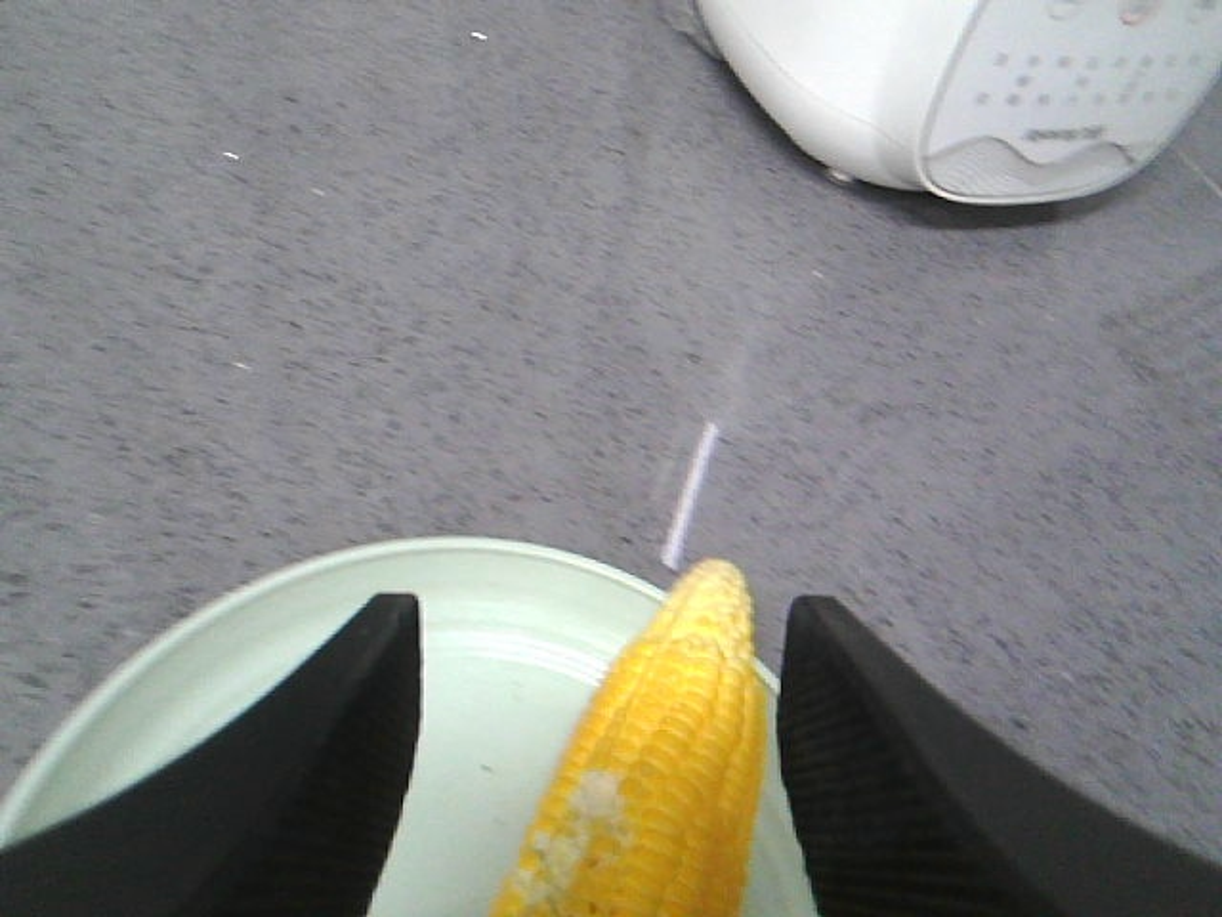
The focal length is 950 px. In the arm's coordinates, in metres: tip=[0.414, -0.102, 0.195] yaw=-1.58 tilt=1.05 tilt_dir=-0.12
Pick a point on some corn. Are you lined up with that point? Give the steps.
Corn: pixel (642, 826)
Spot straight below the gripper: (533, 825)
Offset right in the picture ≈ 0.020 m
Offset up in the picture ≈ 0.000 m
Picture right, in the arm's axes = (cos(yaw), sin(yaw)) = (cos(-1.58), sin(-1.58)) = (-0.009, -1.000)
Picture up, in the arm's axes = (-sin(yaw), cos(yaw)) = (1.000, -0.009)
Move = offset right * picture right + offset up * picture up = 0.020 * (-0.009, -1.000) + 0.000 * (1.000, -0.009) = (0.000, -0.020) m
Goal = tip + move = (0.414, -0.102) + (0.000, -0.020) = (0.414, -0.122) m
Distance to move = sqrt(0.000^2 + (-0.020)^2) = 0.02000 m
Lined up (within 0.02 m)? 0.02000 >= 0.02, so no
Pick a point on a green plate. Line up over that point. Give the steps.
Green plate: pixel (527, 621)
Spot straight below the gripper: (533, 825)
Offset right in the picture ≈ 0.002 m
Offset up in the picture ≈ 0.063 m
Picture right, in the arm's axes = (cos(yaw), sin(yaw)) = (cos(-1.58), sin(-1.58)) = (-0.009, -1.000)
Picture up, in the arm's axes = (-sin(yaw), cos(yaw)) = (1.000, -0.009)
Move = offset right * picture right + offset up * picture up = 0.002 * (-0.009, -1.000) + 0.063 * (1.000, -0.009) = (0.063, -0.003) m
Goal = tip + move = (0.414, -0.102) + (0.063, -0.003) = (0.477, -0.105) m
Distance to move = sqrt(0.063^2 + (-0.003)^2) = 0.063 m
Lined up before moving (within 0.02 m)? 0.063 >= 0.02, so no
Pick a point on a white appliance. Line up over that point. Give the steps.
White appliance: pixel (965, 100)
Spot straight below the gripper: (533, 825)
Offset right in the picture ≈ 0.156 m
Offset up in the picture ≈ 0.285 m
Picture right, in the arm's axes = (cos(yaw), sin(yaw)) = (cos(-1.58), sin(-1.58)) = (-0.009, -1.000)
Picture up, in the arm's axes = (-sin(yaw), cos(yaw)) = (1.000, -0.009)
Move = offset right * picture right + offset up * picture up = 0.156 * (-0.009, -1.000) + 0.285 * (1.000, -0.009) = (0.284, -0.159) m
Goal = tip + move = (0.414, -0.102) + (0.284, -0.159) = (0.698, -0.261) m
Distance to move = sqrt(0.284^2 + (-0.159)^2) = 0.325 m
Lined up before moving (within 0.02 m)? 0.325 >= 0.02, so no
